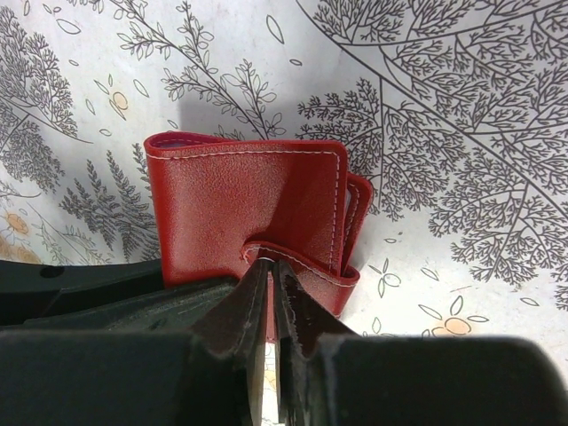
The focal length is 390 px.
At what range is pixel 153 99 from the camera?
0.147 m

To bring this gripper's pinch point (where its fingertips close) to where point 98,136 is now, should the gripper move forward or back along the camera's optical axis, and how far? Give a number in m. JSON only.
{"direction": "forward", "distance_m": 0.023}

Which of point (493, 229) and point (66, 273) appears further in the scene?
point (66, 273)

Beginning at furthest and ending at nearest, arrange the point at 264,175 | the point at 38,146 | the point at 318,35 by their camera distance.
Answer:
1. the point at 38,146
2. the point at 264,175
3. the point at 318,35

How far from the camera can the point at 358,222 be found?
0.457 feet

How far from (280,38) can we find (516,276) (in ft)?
0.356

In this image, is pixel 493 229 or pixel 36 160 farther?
pixel 36 160

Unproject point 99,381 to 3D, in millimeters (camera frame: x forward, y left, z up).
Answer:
(30, 15, -14)

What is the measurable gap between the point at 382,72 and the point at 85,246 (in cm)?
20.7

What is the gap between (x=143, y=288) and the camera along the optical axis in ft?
0.552

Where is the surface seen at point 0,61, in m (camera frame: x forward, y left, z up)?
(0.169, 0.129, 0.069)

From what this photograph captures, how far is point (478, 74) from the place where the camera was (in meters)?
0.101

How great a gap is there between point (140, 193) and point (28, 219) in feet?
0.386

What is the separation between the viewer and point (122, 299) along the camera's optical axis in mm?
167

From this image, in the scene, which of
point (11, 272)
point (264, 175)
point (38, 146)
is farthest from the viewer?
point (38, 146)

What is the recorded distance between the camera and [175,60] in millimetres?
134

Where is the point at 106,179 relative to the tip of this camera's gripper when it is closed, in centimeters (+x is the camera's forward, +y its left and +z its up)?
(3.9, 8.3, 3.7)

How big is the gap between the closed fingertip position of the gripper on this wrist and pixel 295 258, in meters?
0.011

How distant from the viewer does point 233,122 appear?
13.9 cm

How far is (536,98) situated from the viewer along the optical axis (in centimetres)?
9.9

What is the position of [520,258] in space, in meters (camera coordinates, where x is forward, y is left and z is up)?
(0.125, -0.076, -0.015)

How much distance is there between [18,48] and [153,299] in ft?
0.402

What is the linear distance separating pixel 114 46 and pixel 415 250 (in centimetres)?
13.4

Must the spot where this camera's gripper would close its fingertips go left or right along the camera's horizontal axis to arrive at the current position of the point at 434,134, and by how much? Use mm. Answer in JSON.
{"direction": "right", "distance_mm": 50}

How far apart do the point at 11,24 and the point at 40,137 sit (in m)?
0.055

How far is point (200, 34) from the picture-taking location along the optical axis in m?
0.124

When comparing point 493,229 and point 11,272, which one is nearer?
point 493,229
